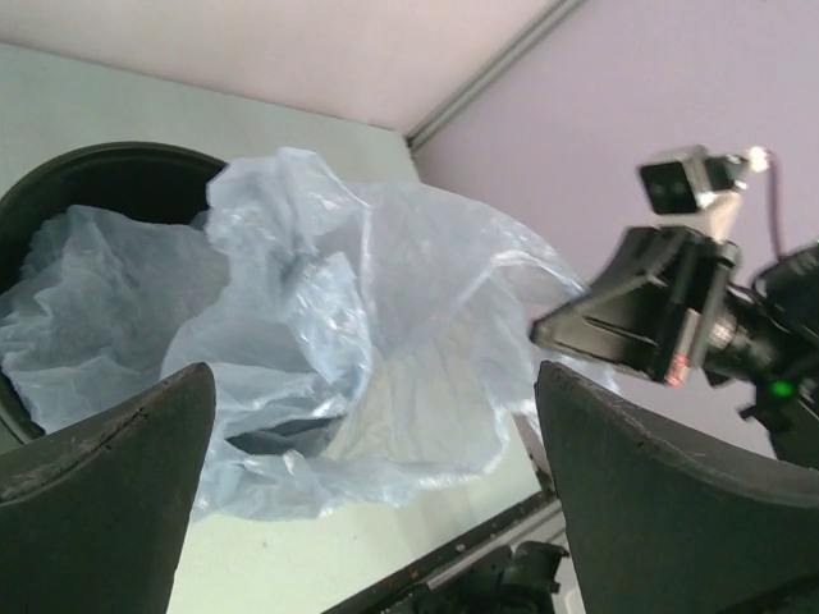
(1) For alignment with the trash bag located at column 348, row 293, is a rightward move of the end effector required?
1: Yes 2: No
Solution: 2
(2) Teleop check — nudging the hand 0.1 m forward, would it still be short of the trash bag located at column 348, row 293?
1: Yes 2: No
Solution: 2
